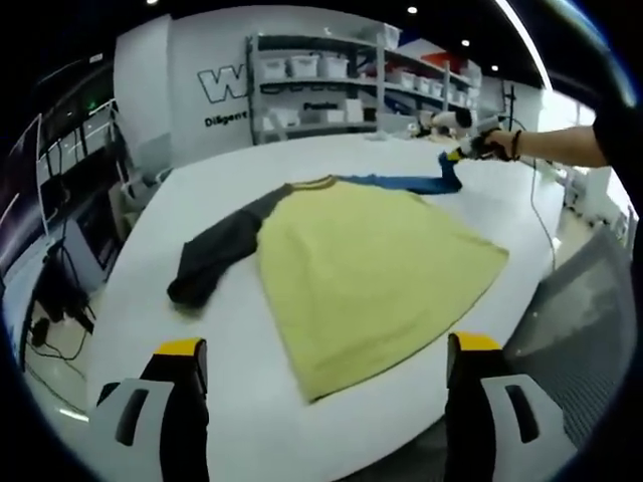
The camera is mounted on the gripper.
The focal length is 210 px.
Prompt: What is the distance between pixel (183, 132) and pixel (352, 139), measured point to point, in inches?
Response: I get 83.5 in.

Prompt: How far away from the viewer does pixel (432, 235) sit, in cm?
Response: 32.7 cm, roughly.

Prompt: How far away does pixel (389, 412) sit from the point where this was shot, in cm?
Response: Pixel (389, 412) sits about 13.0 cm away.

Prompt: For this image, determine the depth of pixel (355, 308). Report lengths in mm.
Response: 220 mm or so.

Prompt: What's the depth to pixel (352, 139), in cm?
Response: Maybe 106.8 cm.

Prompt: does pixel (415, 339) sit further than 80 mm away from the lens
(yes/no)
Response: yes

